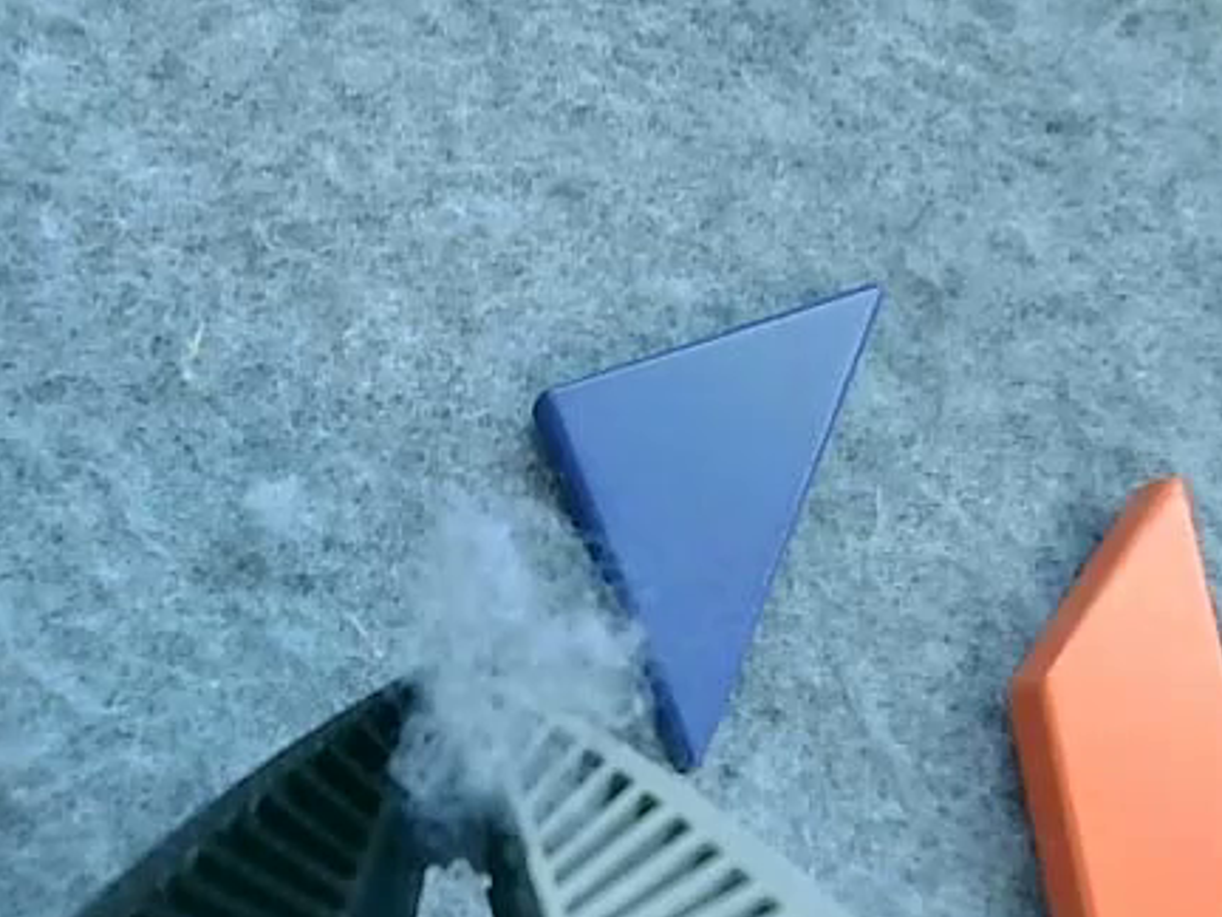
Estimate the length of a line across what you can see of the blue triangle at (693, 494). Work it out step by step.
True span ≈ 3.0 cm
Edge pixels: (542, 437), (790, 532)
Apparent span = √((790 - 542)² + (532 - 437)²) = 266 px
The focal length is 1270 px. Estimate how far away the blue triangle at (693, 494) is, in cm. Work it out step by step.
Distance from the camera = focal length · true span / apparent span = 1270 · 3.0 / 266 = 14.3 cm
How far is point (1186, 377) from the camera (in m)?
0.167
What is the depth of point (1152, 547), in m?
0.151
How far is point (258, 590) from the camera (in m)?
0.143
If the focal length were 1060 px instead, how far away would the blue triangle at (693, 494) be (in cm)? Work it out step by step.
Distance from the camera = focal length · true span / apparent span = 1060 · 3.0 / 266 = 12.0 cm
